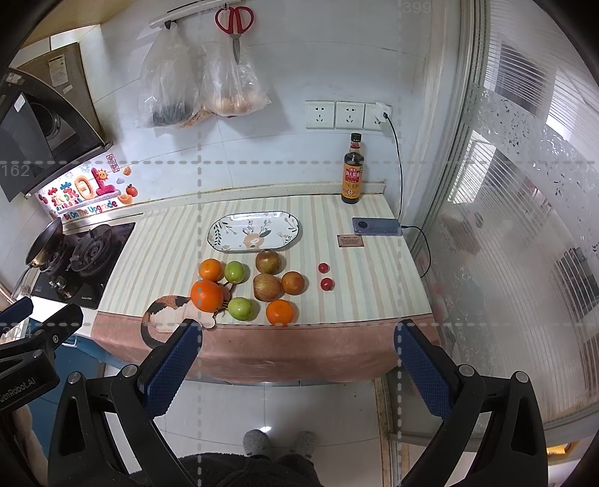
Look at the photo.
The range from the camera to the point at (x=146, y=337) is 0.477 meters.
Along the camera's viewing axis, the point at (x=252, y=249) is 0.631 meters out.
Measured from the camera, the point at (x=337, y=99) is 0.541 meters away.
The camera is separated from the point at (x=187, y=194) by 0.782 meters.
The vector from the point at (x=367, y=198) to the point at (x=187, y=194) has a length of 0.660 meters.
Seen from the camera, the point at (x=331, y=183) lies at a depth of 0.773 meters.
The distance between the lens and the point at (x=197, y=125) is 0.579 meters.
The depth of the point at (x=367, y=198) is 0.781 meters.
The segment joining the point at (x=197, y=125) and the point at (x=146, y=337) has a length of 0.620 meters.
